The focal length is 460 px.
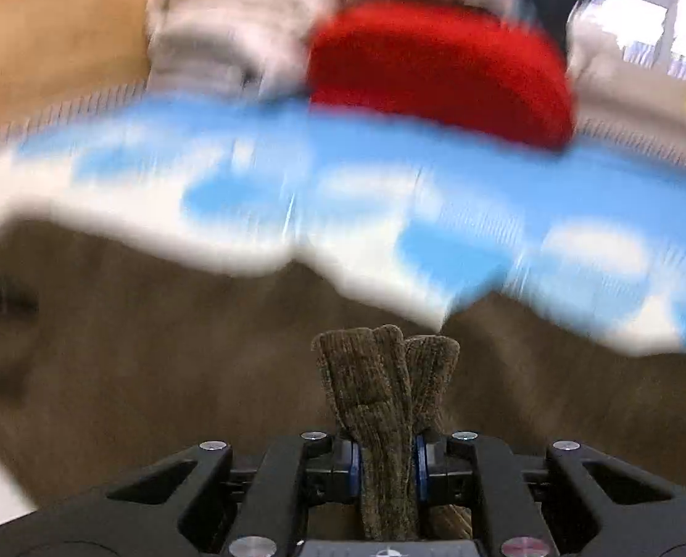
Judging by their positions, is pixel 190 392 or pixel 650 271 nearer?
pixel 190 392

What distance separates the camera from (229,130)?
33.18 inches

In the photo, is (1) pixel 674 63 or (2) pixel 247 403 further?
(1) pixel 674 63

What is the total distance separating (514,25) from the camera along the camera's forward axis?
2.830 ft

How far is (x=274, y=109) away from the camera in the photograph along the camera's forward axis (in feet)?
3.365

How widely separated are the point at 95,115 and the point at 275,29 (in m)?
0.510

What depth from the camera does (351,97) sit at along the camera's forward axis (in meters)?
0.961

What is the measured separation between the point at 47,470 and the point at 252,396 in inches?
5.16

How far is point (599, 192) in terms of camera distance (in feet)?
2.233

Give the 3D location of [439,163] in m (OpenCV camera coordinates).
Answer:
(0.155, -0.191, 0.730)

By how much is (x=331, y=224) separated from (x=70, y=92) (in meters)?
1.038

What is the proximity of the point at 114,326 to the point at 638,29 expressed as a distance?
2299mm

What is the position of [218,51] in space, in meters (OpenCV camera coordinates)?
(-0.325, -0.576, 1.043)

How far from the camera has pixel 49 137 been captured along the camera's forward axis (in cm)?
87.1

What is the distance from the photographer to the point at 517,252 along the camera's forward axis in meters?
0.475

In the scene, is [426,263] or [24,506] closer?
[24,506]

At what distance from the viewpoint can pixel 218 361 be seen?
28.8cm
